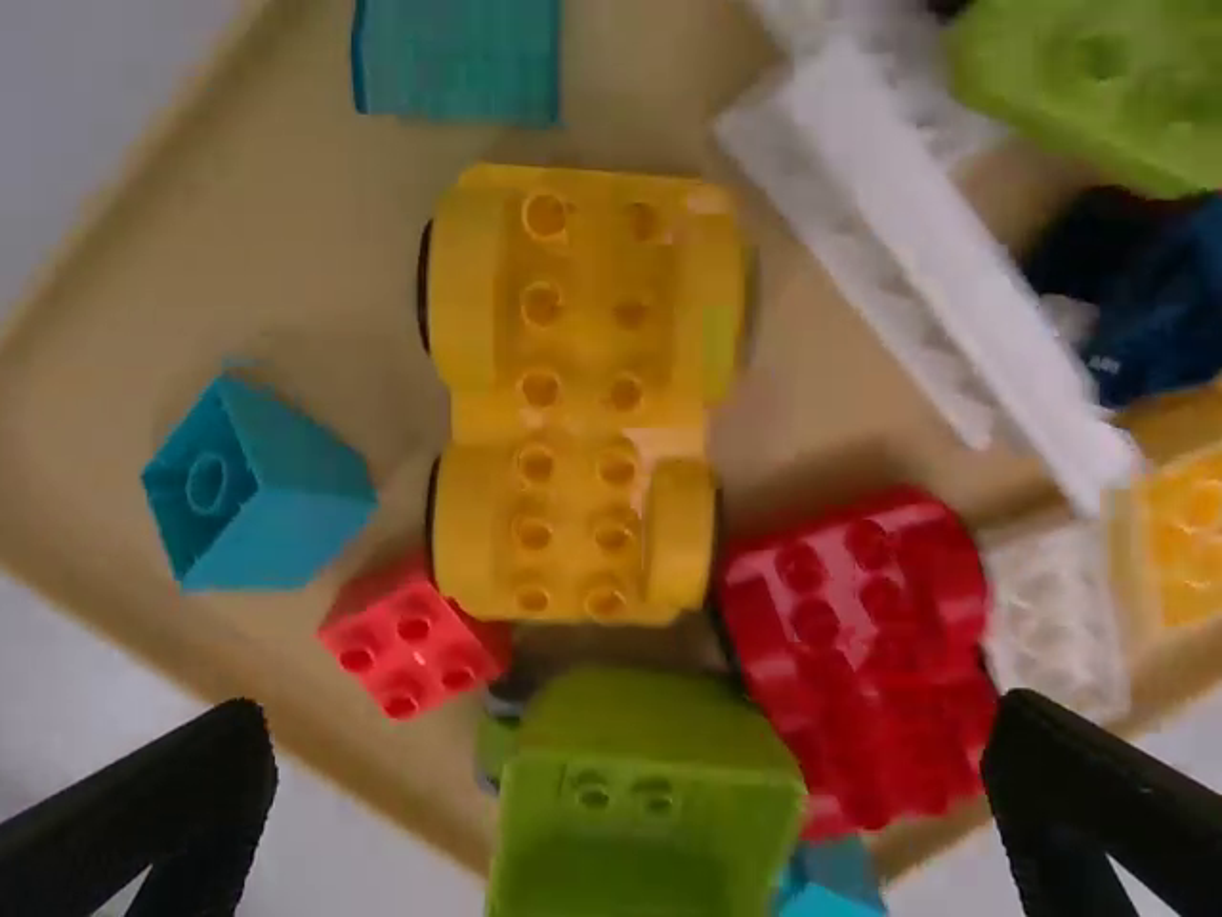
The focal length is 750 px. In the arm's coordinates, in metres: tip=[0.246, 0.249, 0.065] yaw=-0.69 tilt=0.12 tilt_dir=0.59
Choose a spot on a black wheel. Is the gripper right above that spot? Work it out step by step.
Black wheel: pixel (426, 237)
Where the gripper would land: (620, 536)
Offset right in the picture ~ -0.036 m
Offset up in the picture ~ 0.059 m
Picture right, in the arm's axes = (cos(yaw), sin(yaw)) = (cos(-0.69), sin(-0.69)) = (0.771, -0.637)
Picture up, in the arm's axes = (-sin(yaw), cos(yaw)) = (0.637, 0.771)
Move = offset right * picture right + offset up * picture up = -0.036 * (0.771, -0.637) + 0.059 * (0.637, 0.771) = (0.010, 0.068) m
New position = tip + move = (0.246, 0.249) + (0.010, 0.068) = (0.256, 0.317) m
Length of the move = sqrt(0.010**2 + 0.068**2) = 0.069 m
Lined up (within 0.02 m)? 0.069 >= 0.02, so no
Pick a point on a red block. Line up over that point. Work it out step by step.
Red block: pixel (409, 644)
Where the gripper would land: (620, 536)
Offset right in the picture ~ -0.048 m
Offset up in the picture ~ -0.029 m
Picture right, in the arm's axes = (cos(yaw), sin(yaw)) = (cos(-0.69), sin(-0.69)) = (0.771, -0.637)
Picture up, in the arm's axes = (-sin(yaw), cos(yaw)) = (0.637, 0.771)
Move = offset right * picture right + offset up * picture up = -0.048 * (0.771, -0.637) + (-0.029) * (0.637, 0.771) = (-0.055, 0.008) m
New position = tip + move = (0.246, 0.249) + (-0.055, 0.008) = (0.191, 0.257) m
Length of the move = sqrt((-0.055)**2 + 0.008**2) = 0.056 m
Lined up already (within 0.02 m)? 0.056 >= 0.02, so no
